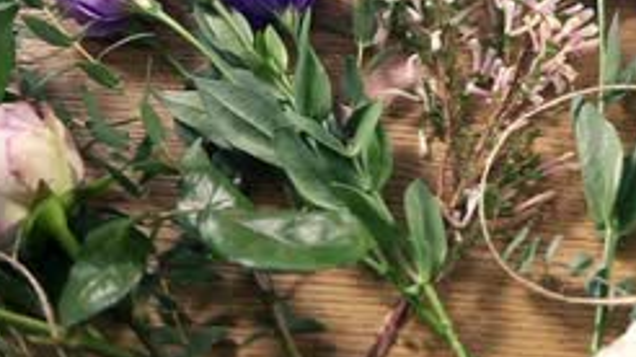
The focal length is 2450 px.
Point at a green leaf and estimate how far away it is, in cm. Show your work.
Location: (283, 239)
Endpoints: (200, 234), (368, 244)
Apparent span = sqrt((368 - 200)**2 + (244 - 234)**2) = 168 px
Actual span ~ 6.3 cm
Depth = focal length * actual span / apparent span = 2450 * 6.3 / 168 = 91.9 cm
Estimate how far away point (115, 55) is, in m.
1.042
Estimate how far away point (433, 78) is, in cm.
101.8
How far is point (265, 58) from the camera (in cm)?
99.0
